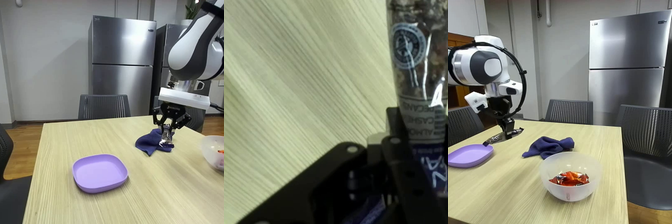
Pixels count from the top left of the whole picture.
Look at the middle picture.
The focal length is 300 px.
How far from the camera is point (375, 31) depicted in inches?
11.14

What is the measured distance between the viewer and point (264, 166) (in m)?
0.352

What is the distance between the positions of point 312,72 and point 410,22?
0.184 meters

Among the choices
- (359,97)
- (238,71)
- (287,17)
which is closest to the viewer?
(287,17)

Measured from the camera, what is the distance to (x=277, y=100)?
312 mm

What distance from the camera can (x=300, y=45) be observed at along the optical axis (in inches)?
11.25

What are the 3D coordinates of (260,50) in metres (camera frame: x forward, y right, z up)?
(0.286, -0.071, 0.058)

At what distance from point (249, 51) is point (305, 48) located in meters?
0.051

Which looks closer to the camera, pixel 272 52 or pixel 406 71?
pixel 406 71

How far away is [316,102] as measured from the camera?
317 millimetres

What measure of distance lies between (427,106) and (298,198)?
0.247 ft

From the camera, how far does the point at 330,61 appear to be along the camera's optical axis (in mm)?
295

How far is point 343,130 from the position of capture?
0.336 meters

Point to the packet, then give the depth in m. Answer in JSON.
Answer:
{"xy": [424, 52], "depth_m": 0.128}

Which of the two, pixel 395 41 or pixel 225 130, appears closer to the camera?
pixel 395 41

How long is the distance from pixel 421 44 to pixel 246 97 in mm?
221

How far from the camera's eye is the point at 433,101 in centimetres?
13.7

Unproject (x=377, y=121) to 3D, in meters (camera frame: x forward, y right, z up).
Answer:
(0.333, 0.047, -0.011)
